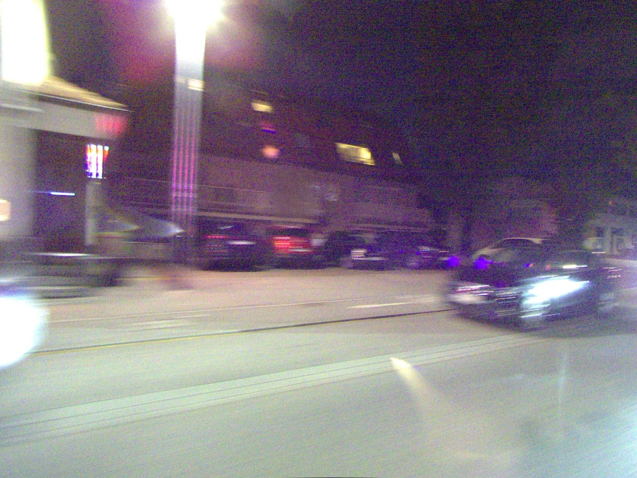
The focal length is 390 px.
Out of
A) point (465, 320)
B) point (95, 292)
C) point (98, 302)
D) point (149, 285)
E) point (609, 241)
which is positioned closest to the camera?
point (465, 320)

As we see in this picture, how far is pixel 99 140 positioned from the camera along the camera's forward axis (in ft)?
26.4

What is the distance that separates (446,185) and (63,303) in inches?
654

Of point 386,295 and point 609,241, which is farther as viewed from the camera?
point 609,241

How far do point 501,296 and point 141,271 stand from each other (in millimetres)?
8664

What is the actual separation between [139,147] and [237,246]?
1139cm

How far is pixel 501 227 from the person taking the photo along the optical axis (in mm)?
24344

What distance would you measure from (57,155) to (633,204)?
173 ft

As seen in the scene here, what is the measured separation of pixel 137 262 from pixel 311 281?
21.9 ft

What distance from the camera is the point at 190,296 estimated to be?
8066 mm

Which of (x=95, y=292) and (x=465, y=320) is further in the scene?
(x=95, y=292)

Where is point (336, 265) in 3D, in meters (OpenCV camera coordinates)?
(0.73, 1.02, 15.87)

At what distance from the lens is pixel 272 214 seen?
20583 millimetres

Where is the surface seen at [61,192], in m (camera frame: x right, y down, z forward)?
(-7.79, -1.35, 12.28)

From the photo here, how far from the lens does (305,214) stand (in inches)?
848

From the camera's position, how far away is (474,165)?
20579mm

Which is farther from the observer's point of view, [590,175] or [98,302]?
[590,175]

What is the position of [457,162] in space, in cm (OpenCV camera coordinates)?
(687, -361, 1906)

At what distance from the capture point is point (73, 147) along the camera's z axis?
10718 mm

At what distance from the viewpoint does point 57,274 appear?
8.00 m

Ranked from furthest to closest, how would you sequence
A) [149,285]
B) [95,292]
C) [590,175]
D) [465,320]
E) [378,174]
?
[378,174] → [590,175] → [149,285] → [95,292] → [465,320]

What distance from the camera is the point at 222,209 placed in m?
19.4

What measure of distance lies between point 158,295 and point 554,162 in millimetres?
20314
